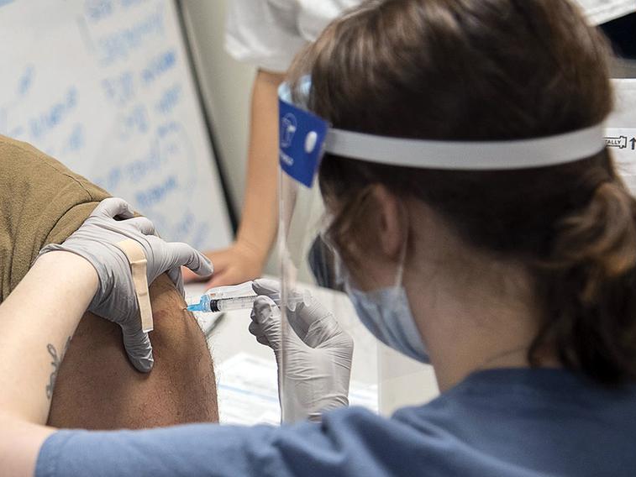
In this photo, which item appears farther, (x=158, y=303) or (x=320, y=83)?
(x=158, y=303)

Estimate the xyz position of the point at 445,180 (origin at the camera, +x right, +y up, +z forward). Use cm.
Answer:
(11, 5, 73)

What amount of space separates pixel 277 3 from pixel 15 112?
27.4 inches

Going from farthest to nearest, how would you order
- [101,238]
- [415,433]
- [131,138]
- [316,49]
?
[131,138], [101,238], [316,49], [415,433]

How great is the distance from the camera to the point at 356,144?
0.75m

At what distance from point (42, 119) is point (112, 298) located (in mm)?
1288

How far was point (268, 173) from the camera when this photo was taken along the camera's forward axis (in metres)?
2.17

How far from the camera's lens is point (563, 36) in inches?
29.3

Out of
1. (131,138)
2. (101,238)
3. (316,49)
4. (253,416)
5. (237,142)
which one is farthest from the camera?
(237,142)

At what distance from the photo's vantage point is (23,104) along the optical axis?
2.12 m

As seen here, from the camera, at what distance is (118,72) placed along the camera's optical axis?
7.90 feet

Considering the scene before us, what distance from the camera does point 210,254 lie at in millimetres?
2165

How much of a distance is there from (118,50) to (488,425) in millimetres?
1966

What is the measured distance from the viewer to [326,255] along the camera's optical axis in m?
0.85

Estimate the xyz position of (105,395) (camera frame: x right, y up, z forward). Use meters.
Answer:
(-0.28, -0.20, 1.12)

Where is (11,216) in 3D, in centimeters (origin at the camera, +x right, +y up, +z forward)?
(-41, 3, 114)

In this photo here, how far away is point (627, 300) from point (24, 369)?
58cm

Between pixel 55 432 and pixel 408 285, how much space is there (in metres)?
0.34

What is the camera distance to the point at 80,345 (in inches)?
42.8

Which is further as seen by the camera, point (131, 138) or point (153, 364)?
point (131, 138)

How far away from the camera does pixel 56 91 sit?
2.21 m

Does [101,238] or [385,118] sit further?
[101,238]

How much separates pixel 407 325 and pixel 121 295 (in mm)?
381
